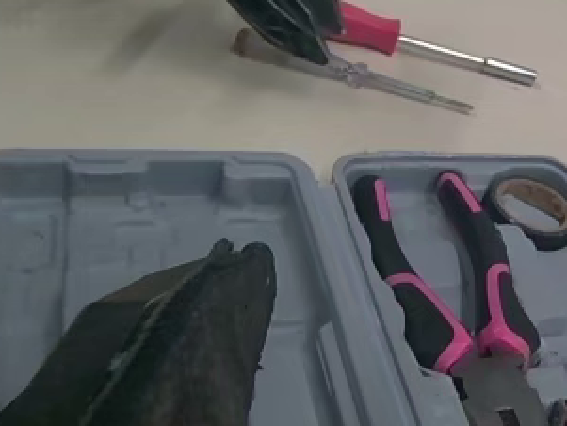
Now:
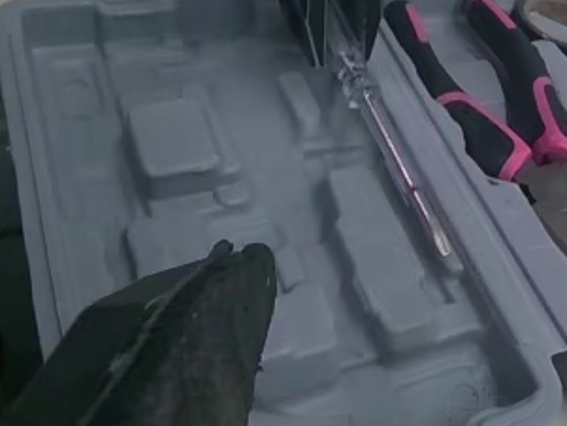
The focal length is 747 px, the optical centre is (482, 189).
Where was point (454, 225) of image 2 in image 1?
[371, 419]
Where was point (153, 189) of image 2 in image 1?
hidden
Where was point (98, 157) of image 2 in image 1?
[28, 315]
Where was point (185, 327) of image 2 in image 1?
on the gripper
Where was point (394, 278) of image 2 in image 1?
out of view
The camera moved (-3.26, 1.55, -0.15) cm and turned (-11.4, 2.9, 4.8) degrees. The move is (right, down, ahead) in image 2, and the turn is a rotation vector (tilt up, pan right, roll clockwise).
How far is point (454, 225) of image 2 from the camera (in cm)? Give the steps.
Same point in image 1: (371, 419)
Lens distortion: small
With the camera's turn undone = (371, 419) rotated by (11.4, -2.9, -4.8) degrees = (350, 275)
Parallax in x = 350 - 454 = -104 px
Pixels from centre = 350 - 482 = -132 px
Depth = (focal length * move right - pixels from centre * move ahead) / parallax = (747 * (-3.26) - (-132) * (-0.15)) / (-104) = (-2435.22 - 19.8) / (-104) = -2455.02 / (-104) = 23.6 cm
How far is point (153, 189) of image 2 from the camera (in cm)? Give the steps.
Same point in image 1: hidden, so can't triangulate
Depth: about 22.4 cm
